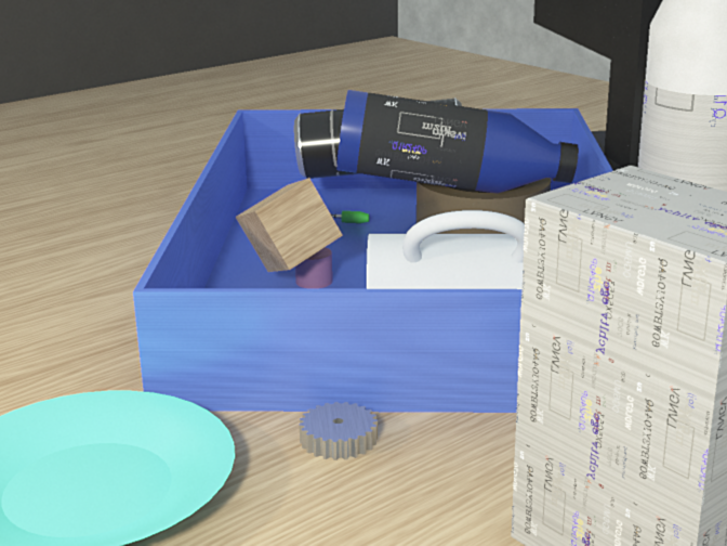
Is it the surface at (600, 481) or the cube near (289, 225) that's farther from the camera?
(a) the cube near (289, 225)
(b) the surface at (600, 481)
(a)
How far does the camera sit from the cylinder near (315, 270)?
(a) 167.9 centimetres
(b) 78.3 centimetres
(b)
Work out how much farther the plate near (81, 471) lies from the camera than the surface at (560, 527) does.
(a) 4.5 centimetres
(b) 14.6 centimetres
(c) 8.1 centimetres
(c)
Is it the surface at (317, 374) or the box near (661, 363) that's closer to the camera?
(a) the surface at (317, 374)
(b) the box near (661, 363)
(b)
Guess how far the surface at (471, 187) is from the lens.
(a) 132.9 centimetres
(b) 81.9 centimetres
(b)
